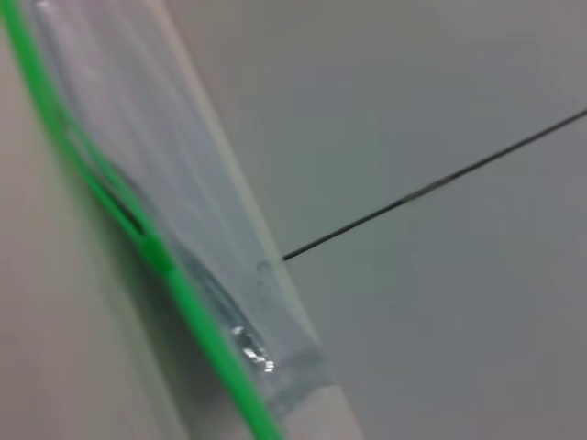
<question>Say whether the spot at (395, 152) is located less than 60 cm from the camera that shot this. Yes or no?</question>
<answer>Yes.</answer>
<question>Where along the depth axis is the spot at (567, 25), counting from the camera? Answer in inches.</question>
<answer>The spot at (567, 25) sits about 17.1 in away.</answer>
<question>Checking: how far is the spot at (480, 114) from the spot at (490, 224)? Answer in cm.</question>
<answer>About 8.6 cm apart.</answer>
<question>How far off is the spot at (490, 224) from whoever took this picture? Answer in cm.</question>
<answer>Looks like 42.4 cm.</answer>
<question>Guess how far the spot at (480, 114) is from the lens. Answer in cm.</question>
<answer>Roughly 43.5 cm from the viewpoint.</answer>
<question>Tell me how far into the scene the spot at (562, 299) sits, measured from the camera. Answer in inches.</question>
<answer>I'd estimate 16.3 in.</answer>
